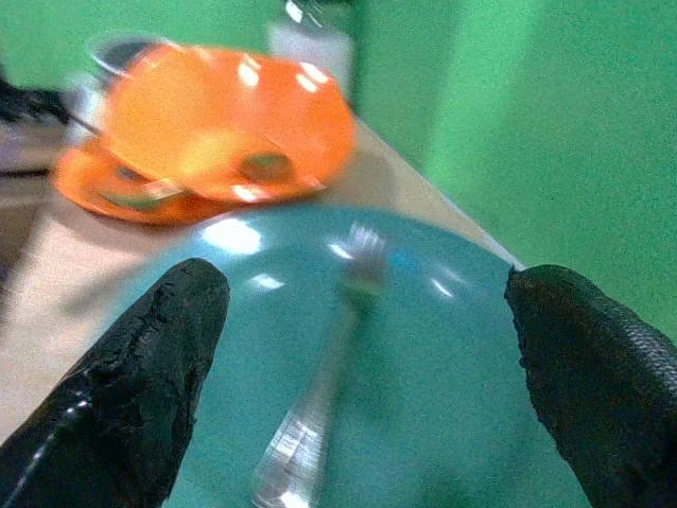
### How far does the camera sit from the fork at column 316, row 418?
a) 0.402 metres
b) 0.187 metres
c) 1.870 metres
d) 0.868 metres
b)

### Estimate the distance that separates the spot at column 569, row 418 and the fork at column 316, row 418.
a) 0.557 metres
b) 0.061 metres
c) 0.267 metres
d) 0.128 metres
d)

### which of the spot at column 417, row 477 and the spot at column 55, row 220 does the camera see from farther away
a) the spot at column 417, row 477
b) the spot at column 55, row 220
b)

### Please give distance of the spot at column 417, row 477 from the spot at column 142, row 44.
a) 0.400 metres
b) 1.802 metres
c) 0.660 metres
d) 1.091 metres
a)

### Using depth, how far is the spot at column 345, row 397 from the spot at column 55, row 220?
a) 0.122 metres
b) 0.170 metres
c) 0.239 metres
c)

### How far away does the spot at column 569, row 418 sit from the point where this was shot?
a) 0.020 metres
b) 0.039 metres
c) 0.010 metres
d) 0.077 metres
d)

